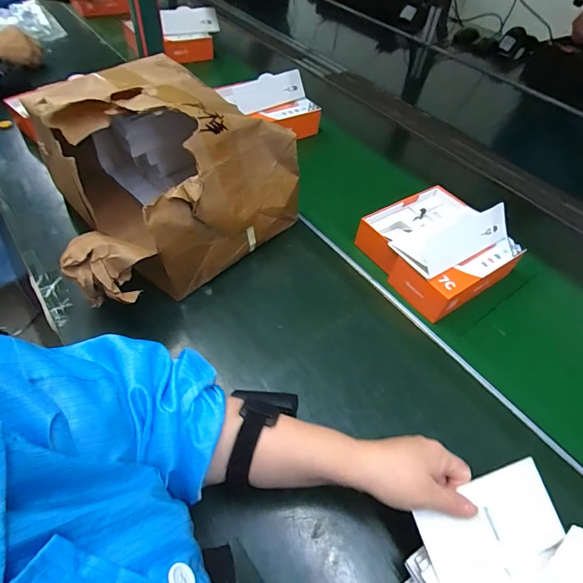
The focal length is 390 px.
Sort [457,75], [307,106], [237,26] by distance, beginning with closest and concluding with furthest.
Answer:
[307,106]
[237,26]
[457,75]

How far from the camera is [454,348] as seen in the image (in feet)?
1.732

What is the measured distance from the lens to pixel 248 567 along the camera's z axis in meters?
0.363

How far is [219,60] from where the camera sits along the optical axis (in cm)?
110.3

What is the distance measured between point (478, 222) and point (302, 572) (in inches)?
18.75

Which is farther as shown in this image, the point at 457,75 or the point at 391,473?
the point at 457,75

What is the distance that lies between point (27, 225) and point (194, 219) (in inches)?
12.16

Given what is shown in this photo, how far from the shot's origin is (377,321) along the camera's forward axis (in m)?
0.535

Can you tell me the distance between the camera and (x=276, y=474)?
1.098ft

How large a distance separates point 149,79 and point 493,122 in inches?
47.36

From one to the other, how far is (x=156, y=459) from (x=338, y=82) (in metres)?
1.041

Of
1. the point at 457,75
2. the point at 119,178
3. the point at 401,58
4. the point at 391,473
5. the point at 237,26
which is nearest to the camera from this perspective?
the point at 391,473

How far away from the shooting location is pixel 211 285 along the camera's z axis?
0.577 m

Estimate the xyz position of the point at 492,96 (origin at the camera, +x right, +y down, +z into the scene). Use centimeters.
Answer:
(66.7, -64.9, 130.0)

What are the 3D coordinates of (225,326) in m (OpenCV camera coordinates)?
(-0.090, 0.048, 0.536)

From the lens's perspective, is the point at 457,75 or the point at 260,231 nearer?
the point at 260,231

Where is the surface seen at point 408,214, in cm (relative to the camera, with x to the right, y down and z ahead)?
(19.4, -12.7, 64.5)

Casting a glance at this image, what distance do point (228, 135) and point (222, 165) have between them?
0.037 m

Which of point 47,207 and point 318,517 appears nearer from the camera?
point 318,517

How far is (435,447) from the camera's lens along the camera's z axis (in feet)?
1.124

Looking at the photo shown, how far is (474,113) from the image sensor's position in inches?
53.31

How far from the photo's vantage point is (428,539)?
1.068 ft

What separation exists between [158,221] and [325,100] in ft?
2.260
